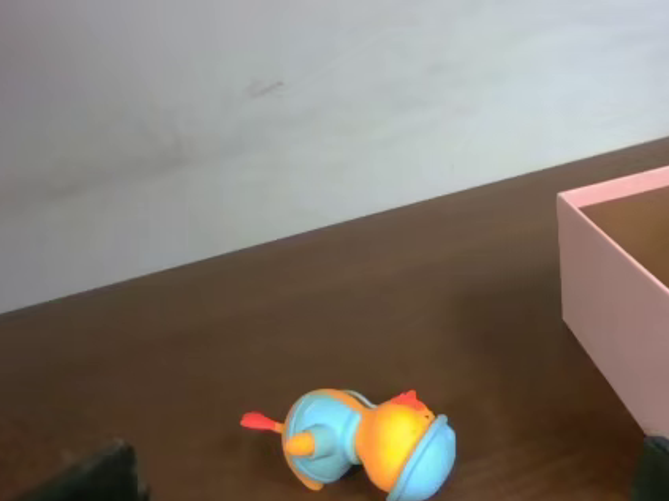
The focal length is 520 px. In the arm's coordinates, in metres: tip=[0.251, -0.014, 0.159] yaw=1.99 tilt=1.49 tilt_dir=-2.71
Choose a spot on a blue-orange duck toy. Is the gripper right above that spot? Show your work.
Blue-orange duck toy: pixel (343, 432)
Where the gripper would land: below the picture
Offset right in the picture ≈ -0.053 m
Offset up in the picture ≈ 0.132 m
Picture right, in the arm's axes = (cos(yaw), sin(yaw)) = (cos(1.99), sin(1.99)) = (-0.407, 0.913)
Picture up, in the arm's axes = (-sin(yaw), cos(yaw)) = (-0.913, -0.407)
Move = offset right × picture right + offset up × picture up = -0.053 × (-0.407, 0.913) + 0.132 × (-0.913, -0.407) = (-0.099, -0.102) m
New position = tip + move = (0.251, -0.014) + (-0.099, -0.102) = (0.152, -0.116) m
Distance to move = √((-0.099)² + (-0.102)²) = 0.142 m
Lined up (within 0.02 m)? 0.142 ≥ 0.02, so no
